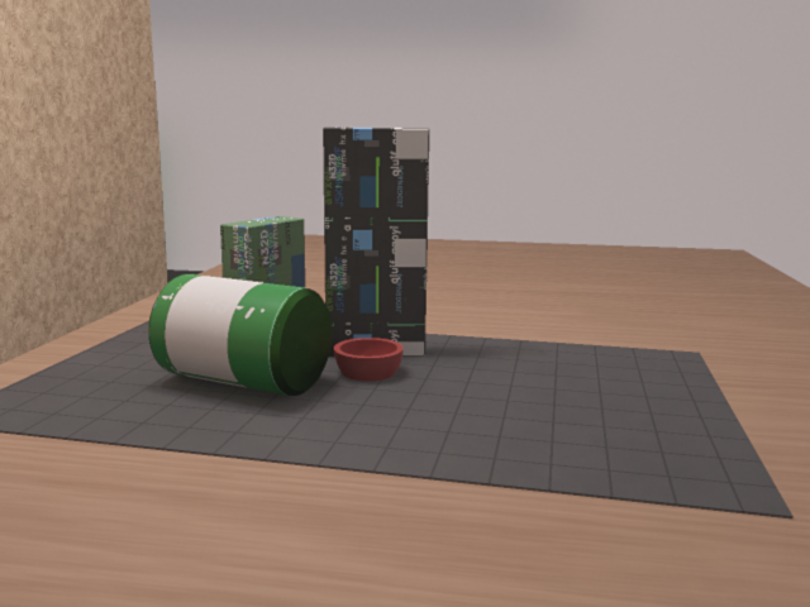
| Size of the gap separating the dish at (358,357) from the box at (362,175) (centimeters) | 1.3 cm |
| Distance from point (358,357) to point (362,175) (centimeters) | 14.0 cm |
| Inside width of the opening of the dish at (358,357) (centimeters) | 4.3 cm |
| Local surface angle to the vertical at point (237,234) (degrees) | 0 degrees |
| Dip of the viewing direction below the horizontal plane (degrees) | 13 degrees |
